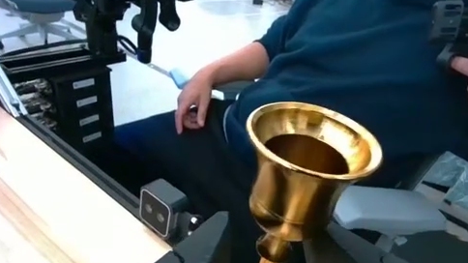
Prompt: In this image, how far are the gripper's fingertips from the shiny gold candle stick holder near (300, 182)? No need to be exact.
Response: Looks like 4 cm.

